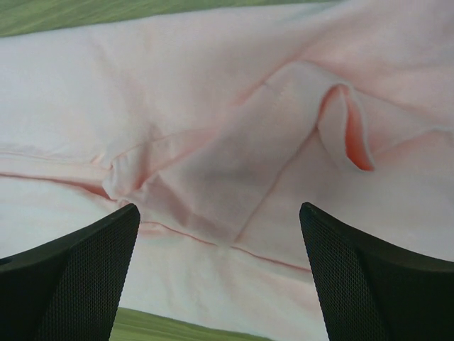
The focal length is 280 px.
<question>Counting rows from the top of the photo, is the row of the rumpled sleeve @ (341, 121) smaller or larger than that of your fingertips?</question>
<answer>smaller</answer>
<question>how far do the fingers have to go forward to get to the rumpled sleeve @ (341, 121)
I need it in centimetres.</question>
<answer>4.0 centimetres</answer>
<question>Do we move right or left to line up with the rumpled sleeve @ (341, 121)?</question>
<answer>right</answer>
